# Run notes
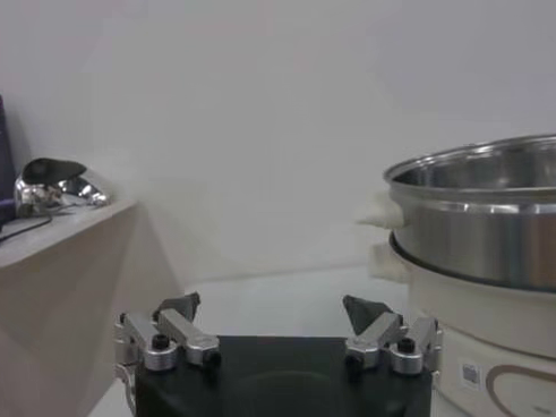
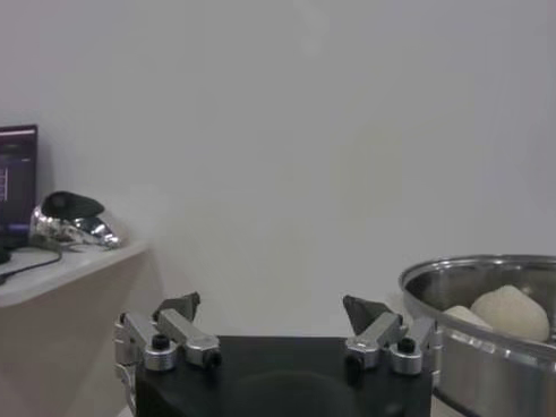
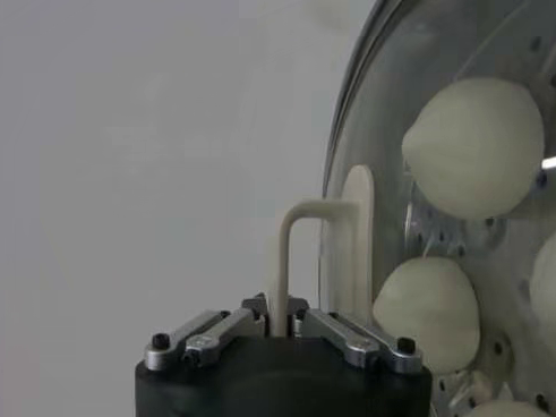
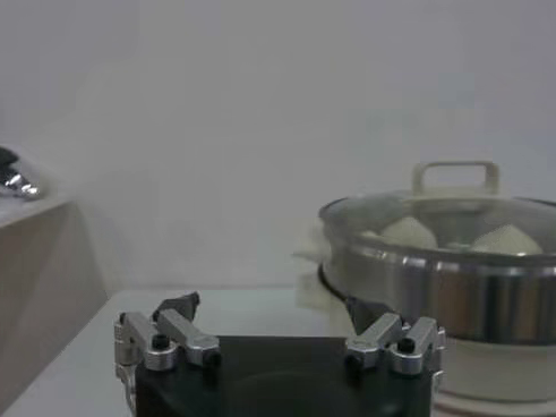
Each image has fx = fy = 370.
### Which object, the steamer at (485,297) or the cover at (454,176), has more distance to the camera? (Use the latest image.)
the cover

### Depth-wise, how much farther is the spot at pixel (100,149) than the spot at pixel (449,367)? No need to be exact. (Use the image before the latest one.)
25 centimeters

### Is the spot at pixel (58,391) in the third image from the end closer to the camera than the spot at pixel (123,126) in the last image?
nope

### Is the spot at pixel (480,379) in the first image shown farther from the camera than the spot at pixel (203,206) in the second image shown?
nope

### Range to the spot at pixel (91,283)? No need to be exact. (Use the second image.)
80 centimeters

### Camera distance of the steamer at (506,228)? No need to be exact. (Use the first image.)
26 centimeters

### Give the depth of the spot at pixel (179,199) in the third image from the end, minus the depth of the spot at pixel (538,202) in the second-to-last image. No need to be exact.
55 centimeters

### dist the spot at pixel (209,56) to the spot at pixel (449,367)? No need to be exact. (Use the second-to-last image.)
46 centimeters

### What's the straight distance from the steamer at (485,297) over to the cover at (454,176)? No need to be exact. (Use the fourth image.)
50 centimeters

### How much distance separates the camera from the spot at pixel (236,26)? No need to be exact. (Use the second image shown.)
71 centimeters

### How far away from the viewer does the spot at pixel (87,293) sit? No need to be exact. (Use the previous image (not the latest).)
46 centimeters

